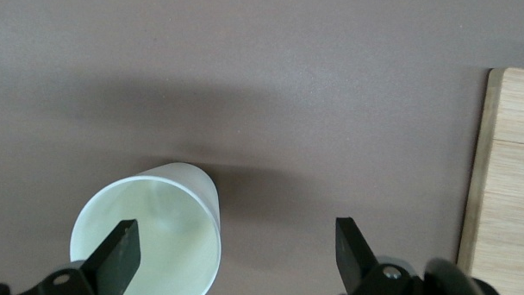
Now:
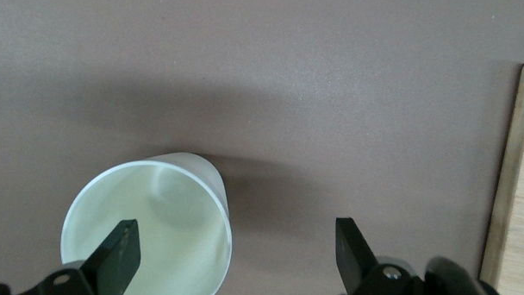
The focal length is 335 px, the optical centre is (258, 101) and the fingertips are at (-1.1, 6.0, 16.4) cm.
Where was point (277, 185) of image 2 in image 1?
[269, 184]
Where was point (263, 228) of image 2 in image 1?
[255, 227]
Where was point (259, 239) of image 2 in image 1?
[252, 238]
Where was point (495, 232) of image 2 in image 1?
[469, 225]
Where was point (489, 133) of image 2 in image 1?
[460, 134]
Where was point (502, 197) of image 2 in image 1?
[474, 193]
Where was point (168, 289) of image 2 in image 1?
[165, 288]
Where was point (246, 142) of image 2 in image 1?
[240, 143]
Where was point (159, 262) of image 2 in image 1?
[157, 263]
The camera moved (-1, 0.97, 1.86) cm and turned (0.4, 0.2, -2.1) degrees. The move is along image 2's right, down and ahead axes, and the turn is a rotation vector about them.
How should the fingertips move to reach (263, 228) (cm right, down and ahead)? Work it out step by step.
In image 1: (255, 227)
Lens distortion: small
Corrected for the turn = (255, 227) rotated by (-0.4, -0.2, 2.1) degrees = (249, 229)
Parallax in x = 249 - 263 = -14 px
Pixels from centre = 249 - 258 = -9 px
Depth = (focal length * move right - pixels from centre * move ahead) / parallax = (335 * (-1) - (-9) * 1.86) / (-14) = (-335 - (-16.74)) / (-14) = -318.26 / (-14) = 22.7 cm
Right of the camera = (x - centre x) * depth / focal length = (263 - 258) * 22.7 / 335 = 0.3 cm
Down from the camera = (y - centre y) * depth / focal length = (228 - 101) * 22.7 / 335 = 8.6 cm
Offset = (right, down, depth) - fingertips = (0.3, 8.6, 22.7) - (-1.1, 6.0, 16.4) = (1.4, 2.6, 6.3) cm
If I closed now, would that point be between the fingertips? no
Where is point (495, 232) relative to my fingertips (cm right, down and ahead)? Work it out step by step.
In image 1: (469, 225)
Lens distortion: small
Corrected for the turn = (469, 225) rotated by (-0.4, -0.2, 2.1) degrees = (463, 235)
Parallax in x = 463 - 495 = -32 px
Pixels from centre = 463 - 258 = 205 px
Depth = (focal length * move right - pixels from centre * move ahead) / parallax = (335 * (-1) - 205 * 1.86) / (-32) = (-335 - 381.3) / (-32) = -716.3 / (-32) = 22.4 cm
Right of the camera ~ 16.1 cm
Down from the camera ~ 8.9 cm
Offset = (right, down, depth) - fingertips = (16.1, 8.9, 22.4) - (-1.1, 6.0, 16.4) = (17.2, 2.9, 6.0) cm
If I closed now, would that point be between the fingertips? no
